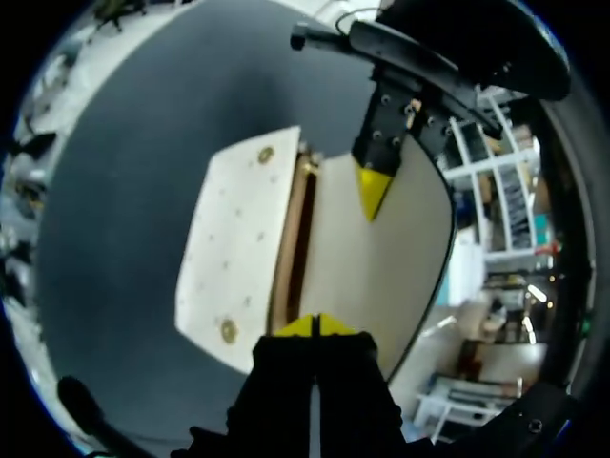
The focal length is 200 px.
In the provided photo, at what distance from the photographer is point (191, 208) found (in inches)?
8.37

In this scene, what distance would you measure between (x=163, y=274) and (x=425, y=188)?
0.849 ft

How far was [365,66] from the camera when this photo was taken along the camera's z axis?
531mm

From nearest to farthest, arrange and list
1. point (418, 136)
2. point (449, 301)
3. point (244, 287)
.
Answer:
1. point (418, 136)
2. point (244, 287)
3. point (449, 301)

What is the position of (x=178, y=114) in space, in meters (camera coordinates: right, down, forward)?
(-0.194, -0.176, 0.200)

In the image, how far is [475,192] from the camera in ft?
6.775

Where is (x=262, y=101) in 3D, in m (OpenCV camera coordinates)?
(-0.090, -0.232, 0.283)

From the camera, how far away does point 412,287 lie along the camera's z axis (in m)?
0.089

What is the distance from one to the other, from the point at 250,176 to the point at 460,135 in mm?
3589

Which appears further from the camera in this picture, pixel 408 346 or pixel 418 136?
pixel 418 136

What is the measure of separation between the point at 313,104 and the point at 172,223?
33.9 centimetres

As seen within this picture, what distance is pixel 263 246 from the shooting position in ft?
0.483

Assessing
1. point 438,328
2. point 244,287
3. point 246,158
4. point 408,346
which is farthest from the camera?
point 438,328

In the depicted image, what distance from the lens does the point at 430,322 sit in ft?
7.763

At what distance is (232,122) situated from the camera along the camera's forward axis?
9.84 inches

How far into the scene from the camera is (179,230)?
0.202m

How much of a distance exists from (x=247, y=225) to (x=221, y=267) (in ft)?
0.148

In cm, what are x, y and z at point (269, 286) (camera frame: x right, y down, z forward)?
(-3.2, 3.5, 13.8)

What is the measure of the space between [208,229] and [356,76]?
619 mm

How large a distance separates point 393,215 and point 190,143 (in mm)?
260

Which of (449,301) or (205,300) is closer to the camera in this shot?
(205,300)

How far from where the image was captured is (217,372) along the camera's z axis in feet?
0.659

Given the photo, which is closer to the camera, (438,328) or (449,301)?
(449,301)
